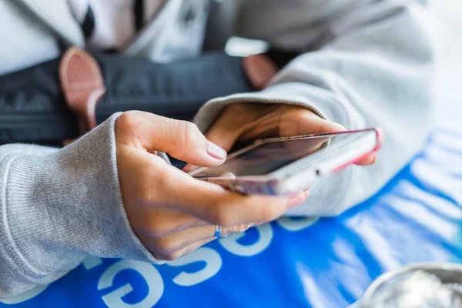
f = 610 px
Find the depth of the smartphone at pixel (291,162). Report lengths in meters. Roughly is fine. Roughly 0.37 m.
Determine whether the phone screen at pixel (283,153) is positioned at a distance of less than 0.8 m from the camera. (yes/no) Yes
